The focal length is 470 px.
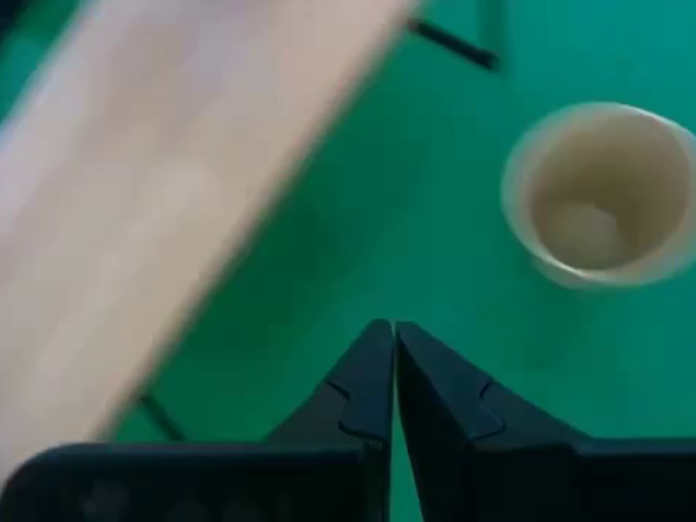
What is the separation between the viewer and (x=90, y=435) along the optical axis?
0.255 m

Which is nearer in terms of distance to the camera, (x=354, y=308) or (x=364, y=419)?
(x=364, y=419)

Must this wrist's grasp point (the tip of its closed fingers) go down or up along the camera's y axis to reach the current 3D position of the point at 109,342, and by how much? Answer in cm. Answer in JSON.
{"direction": "down", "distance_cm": 2.6}

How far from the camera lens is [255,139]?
248 millimetres

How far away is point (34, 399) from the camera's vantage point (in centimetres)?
27.3

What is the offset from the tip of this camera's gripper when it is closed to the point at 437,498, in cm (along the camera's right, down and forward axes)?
(0.1, 2.0, -3.2)

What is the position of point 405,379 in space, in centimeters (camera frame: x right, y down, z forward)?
(1.1, 2.3, 9.2)

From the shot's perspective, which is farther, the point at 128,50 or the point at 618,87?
the point at 618,87

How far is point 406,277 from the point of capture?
359mm

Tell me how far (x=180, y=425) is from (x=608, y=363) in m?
0.340

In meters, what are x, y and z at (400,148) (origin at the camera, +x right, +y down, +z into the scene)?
(0.043, -0.090, 0.378)

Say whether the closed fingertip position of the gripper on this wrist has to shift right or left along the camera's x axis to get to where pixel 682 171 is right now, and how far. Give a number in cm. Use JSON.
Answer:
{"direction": "right", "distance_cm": 13.3}

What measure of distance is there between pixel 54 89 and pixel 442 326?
12.08 inches

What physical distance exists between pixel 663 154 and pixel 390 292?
0.202 metres

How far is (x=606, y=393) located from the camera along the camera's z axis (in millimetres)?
300

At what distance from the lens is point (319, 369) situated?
1.220ft

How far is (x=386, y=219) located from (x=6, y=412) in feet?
0.908

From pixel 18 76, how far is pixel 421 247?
0.524 metres

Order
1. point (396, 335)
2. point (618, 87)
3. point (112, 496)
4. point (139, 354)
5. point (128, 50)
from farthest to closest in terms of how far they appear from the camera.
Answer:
point (618, 87) → point (128, 50) → point (139, 354) → point (396, 335) → point (112, 496)

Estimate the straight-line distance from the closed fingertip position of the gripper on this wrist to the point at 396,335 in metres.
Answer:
0.013

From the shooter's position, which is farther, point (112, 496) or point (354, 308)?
point (354, 308)

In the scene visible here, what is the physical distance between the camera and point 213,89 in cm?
26.3

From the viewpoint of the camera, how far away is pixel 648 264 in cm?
20.2

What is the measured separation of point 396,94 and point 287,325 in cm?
20.9

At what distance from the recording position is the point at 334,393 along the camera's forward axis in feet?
0.231

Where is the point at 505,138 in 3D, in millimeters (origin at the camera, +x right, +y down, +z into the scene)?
(118, -92, 350)

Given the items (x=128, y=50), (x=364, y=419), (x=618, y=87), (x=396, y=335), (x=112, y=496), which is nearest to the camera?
(x=112, y=496)
